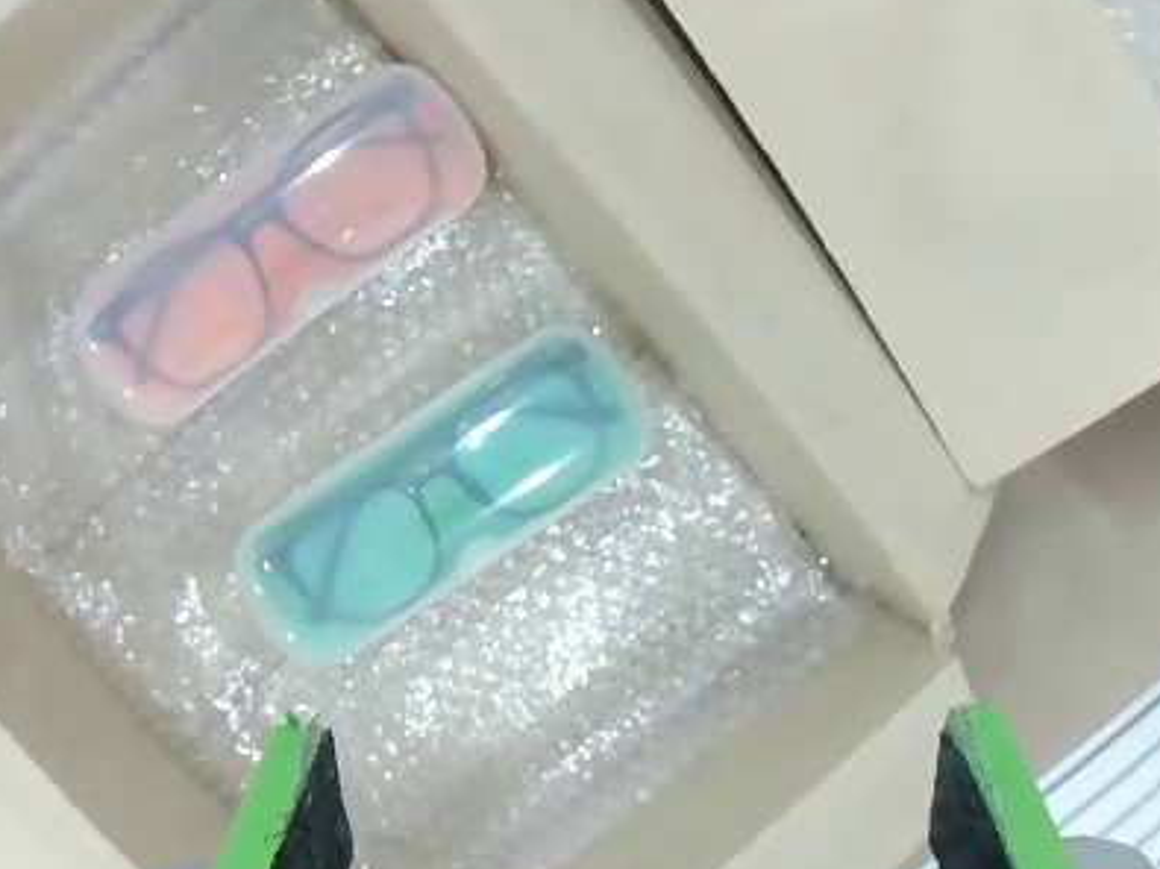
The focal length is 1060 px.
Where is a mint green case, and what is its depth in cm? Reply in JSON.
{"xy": [524, 438], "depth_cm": 38.3}
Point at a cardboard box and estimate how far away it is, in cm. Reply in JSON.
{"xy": [982, 253], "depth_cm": 33.0}
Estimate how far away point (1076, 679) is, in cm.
45.2
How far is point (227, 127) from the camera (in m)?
0.386
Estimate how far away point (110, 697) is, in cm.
37.3
